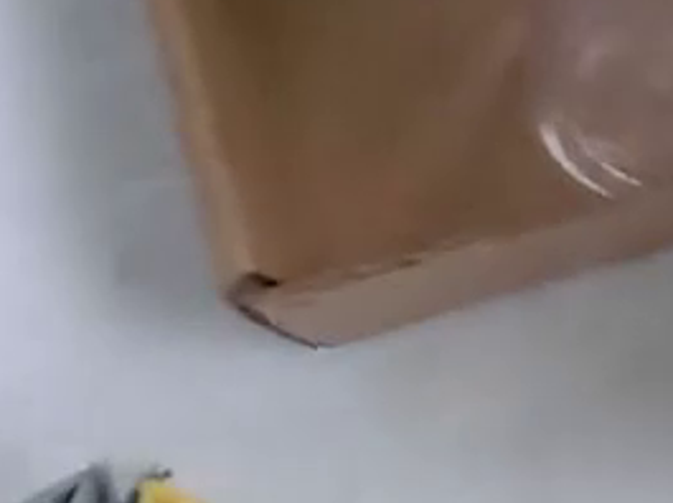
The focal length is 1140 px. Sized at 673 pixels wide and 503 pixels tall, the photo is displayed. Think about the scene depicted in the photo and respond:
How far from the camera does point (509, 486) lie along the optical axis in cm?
17.2

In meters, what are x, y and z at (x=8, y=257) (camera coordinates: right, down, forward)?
(-0.056, 0.001, 0.192)

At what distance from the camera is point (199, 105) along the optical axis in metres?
0.14

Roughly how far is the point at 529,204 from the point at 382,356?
0.105 feet

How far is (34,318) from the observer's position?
189 millimetres

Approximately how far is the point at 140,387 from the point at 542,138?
0.07 m

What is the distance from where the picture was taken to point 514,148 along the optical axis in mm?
181

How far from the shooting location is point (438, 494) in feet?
0.57

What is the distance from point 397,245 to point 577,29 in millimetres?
42

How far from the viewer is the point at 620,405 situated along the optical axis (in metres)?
0.17

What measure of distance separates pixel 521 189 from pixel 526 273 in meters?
0.02

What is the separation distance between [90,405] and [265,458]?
31mm

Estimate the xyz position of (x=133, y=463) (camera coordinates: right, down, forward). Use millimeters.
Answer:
(-33, 34, 181)

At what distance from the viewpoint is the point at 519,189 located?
0.18m

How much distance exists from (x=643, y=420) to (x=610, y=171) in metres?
0.04

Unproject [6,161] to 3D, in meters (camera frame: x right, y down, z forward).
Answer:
(-0.057, -0.016, 0.195)

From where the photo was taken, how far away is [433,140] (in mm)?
184

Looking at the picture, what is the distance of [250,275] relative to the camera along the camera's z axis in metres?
0.13
